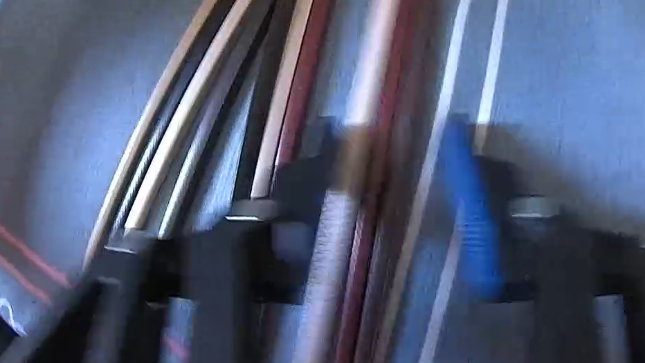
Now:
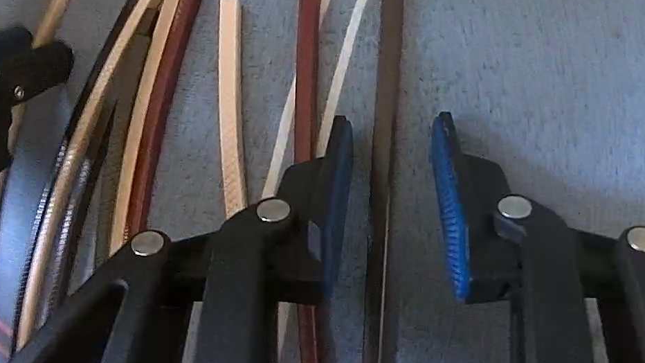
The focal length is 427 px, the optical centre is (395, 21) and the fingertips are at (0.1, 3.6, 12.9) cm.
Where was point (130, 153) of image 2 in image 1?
[284, 74]
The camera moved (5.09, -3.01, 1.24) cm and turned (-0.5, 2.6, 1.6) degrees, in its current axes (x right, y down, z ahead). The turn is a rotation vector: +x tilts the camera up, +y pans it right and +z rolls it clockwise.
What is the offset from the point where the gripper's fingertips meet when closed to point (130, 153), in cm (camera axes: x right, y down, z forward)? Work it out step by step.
Same point in image 1: (284, 74)
Lens distortion: too large to triangulate
Depth ≈ 12.2 cm
Right of the camera ≈ -9.2 cm
Down from the camera ≈ 4.6 cm
Offset = (right, down, depth) − fingertips = (-9.2, 4.6, 12.2) − (0.1, 3.6, 12.9) = (-9.3, 1.0, -0.7) cm
Between the fingers? no
